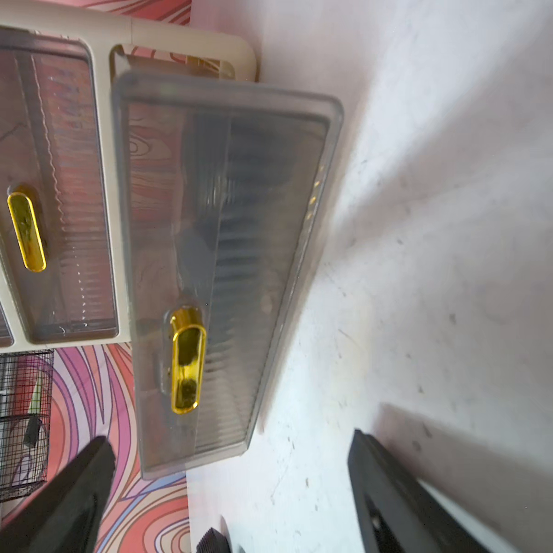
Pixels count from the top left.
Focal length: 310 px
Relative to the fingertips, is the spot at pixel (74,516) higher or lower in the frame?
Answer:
The spot at pixel (74,516) is lower in the frame.
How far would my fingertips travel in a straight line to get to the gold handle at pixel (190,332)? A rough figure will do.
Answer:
Distance is 4 cm.
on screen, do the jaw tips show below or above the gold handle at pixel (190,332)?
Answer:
The jaw tips appear below the gold handle at pixel (190,332) in the shot.
